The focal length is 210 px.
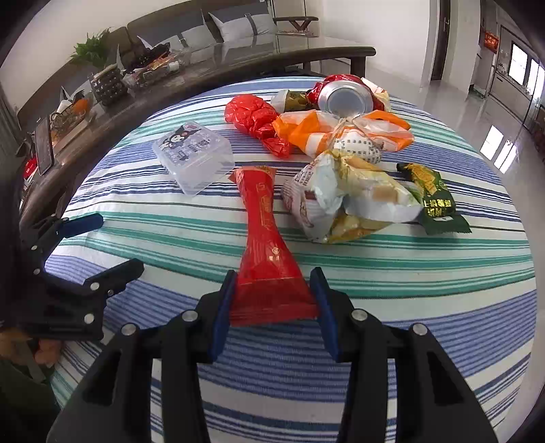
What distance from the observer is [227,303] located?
8.7cm

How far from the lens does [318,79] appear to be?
1.080 ft

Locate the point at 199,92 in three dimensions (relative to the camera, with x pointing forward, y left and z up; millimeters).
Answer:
(360, 155, 284)

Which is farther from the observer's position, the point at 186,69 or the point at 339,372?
the point at 186,69

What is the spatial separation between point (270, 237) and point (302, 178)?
0.039 metres

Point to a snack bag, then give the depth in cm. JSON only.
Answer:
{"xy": [347, 198], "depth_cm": 10.7}

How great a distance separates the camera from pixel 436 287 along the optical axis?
0.366 feet

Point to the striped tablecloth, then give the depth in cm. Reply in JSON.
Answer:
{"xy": [375, 273], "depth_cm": 12.6}

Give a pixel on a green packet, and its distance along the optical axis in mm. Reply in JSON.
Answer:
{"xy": [436, 201], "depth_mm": 133}

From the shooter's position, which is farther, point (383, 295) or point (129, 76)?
point (129, 76)

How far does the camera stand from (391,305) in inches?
4.42

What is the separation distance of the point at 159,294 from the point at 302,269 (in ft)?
0.346

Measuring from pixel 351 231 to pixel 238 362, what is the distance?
103 millimetres

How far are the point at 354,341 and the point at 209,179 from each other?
17.4cm

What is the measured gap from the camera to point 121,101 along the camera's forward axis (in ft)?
1.372

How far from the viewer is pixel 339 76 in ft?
0.654

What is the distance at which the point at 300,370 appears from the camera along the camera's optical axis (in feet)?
0.324

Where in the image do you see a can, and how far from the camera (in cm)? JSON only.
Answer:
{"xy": [344, 97], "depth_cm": 19.5}

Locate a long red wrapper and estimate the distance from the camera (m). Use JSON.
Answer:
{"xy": [266, 245], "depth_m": 0.107}

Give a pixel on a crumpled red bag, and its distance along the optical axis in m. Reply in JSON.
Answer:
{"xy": [254, 116], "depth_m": 0.202}

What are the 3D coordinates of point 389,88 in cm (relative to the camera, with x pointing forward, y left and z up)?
(137.6, -107.0, 124.8)

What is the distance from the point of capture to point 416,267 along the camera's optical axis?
123mm

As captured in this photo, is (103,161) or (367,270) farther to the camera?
(103,161)
